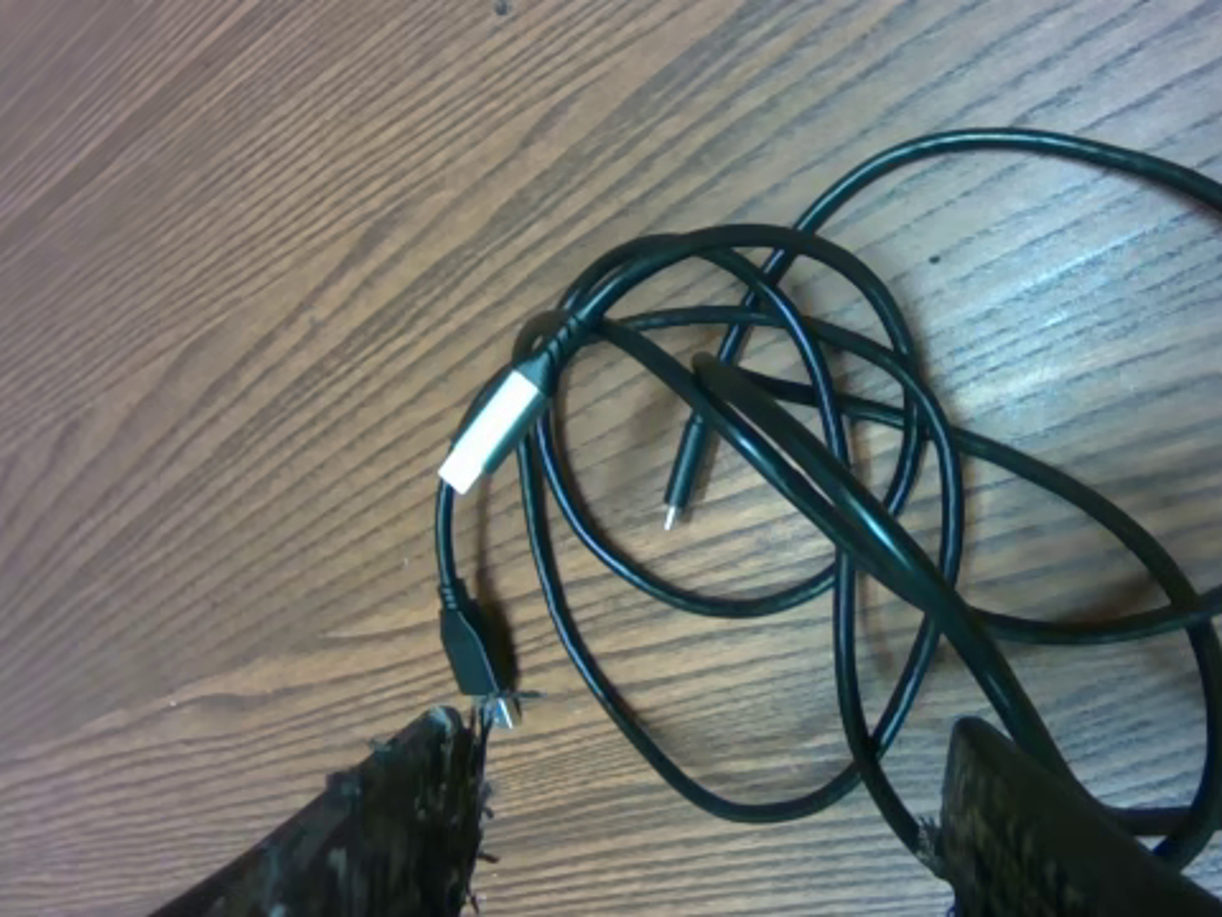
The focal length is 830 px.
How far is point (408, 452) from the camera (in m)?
0.265
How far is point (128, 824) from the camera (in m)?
0.333
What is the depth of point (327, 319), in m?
0.277
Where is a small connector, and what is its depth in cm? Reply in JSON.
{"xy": [490, 436], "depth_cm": 16.7}
